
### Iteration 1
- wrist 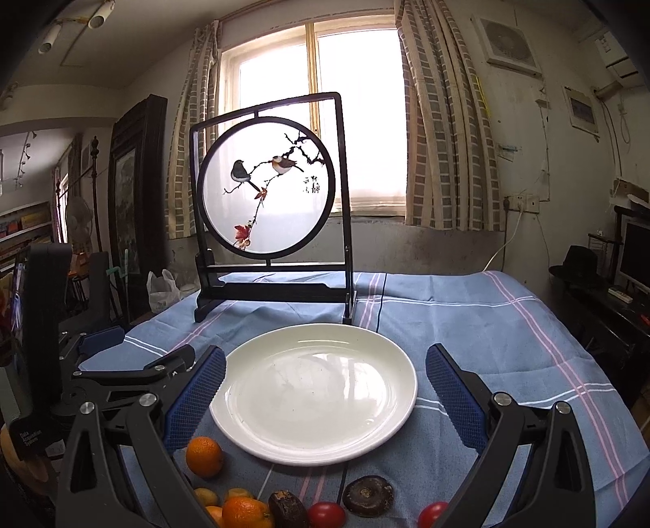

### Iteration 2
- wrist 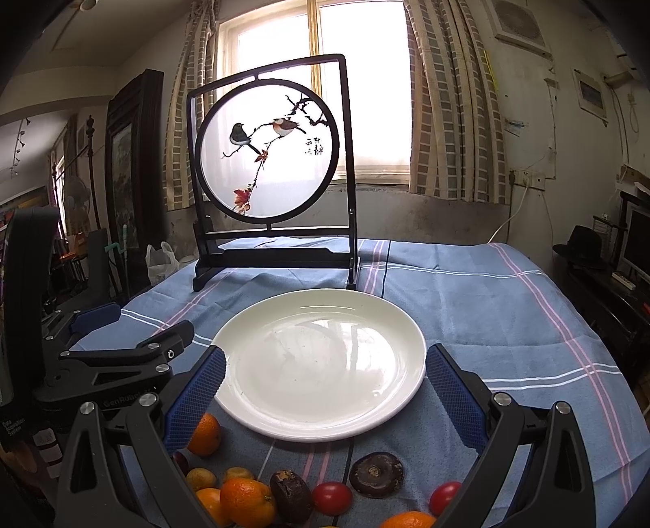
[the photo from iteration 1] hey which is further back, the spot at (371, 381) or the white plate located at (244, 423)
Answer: the spot at (371, 381)
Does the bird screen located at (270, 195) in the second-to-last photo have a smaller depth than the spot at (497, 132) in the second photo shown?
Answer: yes
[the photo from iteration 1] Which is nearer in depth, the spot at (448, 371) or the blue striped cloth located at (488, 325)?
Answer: the spot at (448, 371)
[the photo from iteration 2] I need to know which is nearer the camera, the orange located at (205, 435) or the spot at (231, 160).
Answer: the orange located at (205, 435)
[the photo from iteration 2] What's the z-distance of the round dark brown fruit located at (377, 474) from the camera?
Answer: 0.145 meters
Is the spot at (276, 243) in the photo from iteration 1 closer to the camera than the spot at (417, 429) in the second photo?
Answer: no
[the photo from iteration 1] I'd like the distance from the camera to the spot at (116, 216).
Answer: 1.323 meters
